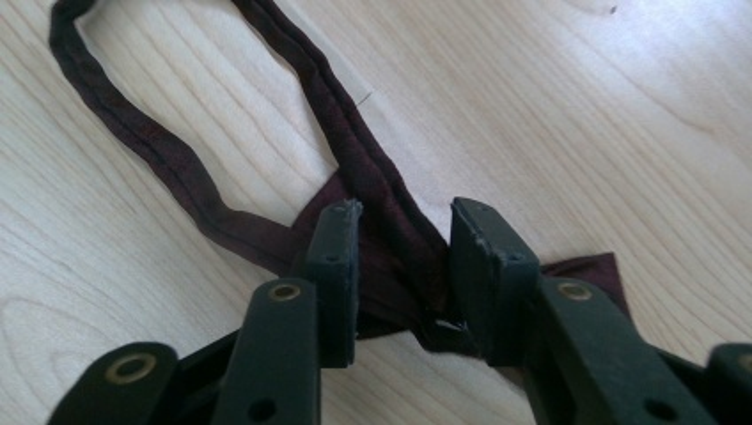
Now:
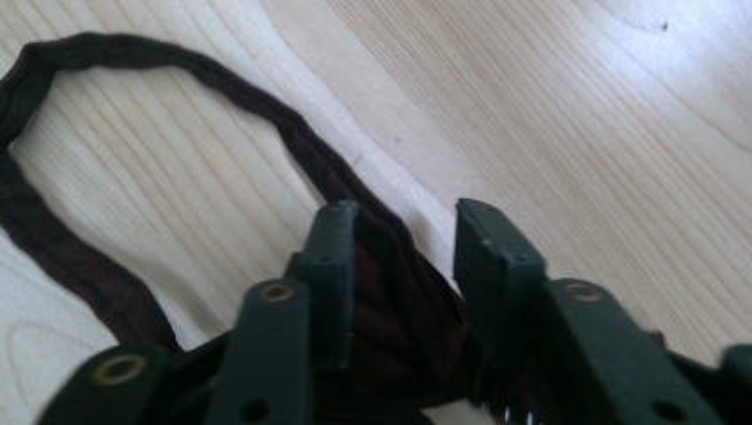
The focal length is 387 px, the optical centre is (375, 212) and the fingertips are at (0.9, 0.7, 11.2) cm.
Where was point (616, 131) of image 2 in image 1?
[567, 110]
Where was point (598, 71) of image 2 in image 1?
[550, 54]
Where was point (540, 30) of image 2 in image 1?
[493, 14]
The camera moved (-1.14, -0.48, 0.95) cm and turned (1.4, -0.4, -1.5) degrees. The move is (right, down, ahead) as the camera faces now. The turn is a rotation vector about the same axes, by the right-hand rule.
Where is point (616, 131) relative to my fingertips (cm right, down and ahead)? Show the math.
In image 1: (567, 110)
Lens distortion: small
With the camera's turn undone = (567, 110) rotated by (-1.4, 0.4, 1.5) degrees = (572, 125)
Parallax in x = 572 - 616 = -44 px
Pixels from centre = 572 - 375 = 197 px
Depth = (focal length × move right - pixels from centre × move ahead) / parallax = (387 × (-1.14) - 197 × 0.95) / (-44) = (-441.18 - 187.15) / (-44) = -628.33 / (-44) = 14.3 cm
Right of the camera = (x - centre x) × depth / focal length = (616 - 375) × 14.3 / 387 = 8.9 cm
Down from the camera = (y - centre y) × depth / focal length = (131 - 212) × 14.3 / 387 = -3.0 cm
Offset = (right, down, depth) - fingertips = (8.9, -3.0, 14.3) - (0.9, 0.7, 11.2) = (8.0, -3.7, 3.1) cm
If I closed now, would that point be between the fingertips? no
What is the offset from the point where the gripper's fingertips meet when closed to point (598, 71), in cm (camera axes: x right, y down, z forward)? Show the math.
In image 1: (550, 54)
Lens distortion: small
With the camera's turn undone = (550, 54) rotated by (-1.4, 0.4, 1.5) degrees = (556, 69)
Parallax in x = 556 - 598 = -42 px
Pixels from centre = 556 - 375 = 181 px
Depth = (focal length × move right - pixels from centre × move ahead) / parallax = (387 × (-1.14) - 181 × 0.95) / (-42) = (-441.18 - 171.95) / (-42) = -613.13 / (-42) = 14.6 cm
Right of the camera = (x - centre x) × depth / focal length = (598 - 375) × 14.6 / 387 = 8.4 cm
Down from the camera = (y - centre y) × depth / focal length = (71 - 212) × 14.6 / 387 = -5.3 cm
Offset = (right, down, depth) - fingertips = (8.4, -5.3, 14.6) - (0.9, 0.7, 11.2) = (7.5, -6.0, 3.4) cm
If I closed now, would that point be between the fingertips? no
